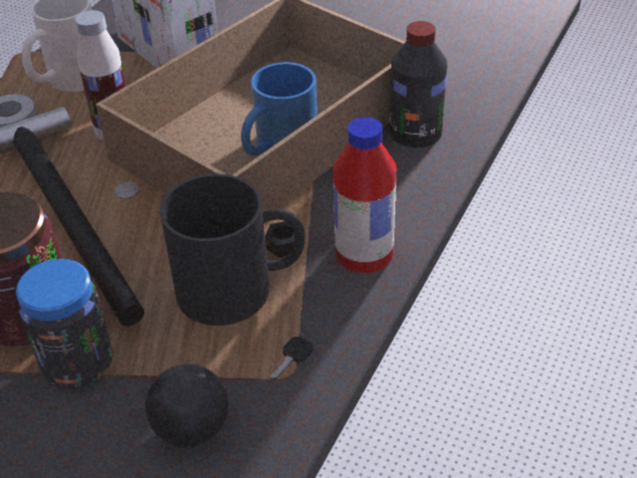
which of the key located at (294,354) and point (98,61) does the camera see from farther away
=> point (98,61)
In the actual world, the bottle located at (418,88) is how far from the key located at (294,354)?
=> about 0.334 m
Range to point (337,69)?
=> about 1.160 m
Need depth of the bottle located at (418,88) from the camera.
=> about 0.997 m
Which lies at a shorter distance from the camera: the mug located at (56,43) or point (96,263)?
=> point (96,263)
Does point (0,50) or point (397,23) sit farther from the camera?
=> point (0,50)
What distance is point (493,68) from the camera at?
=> about 1.163 m
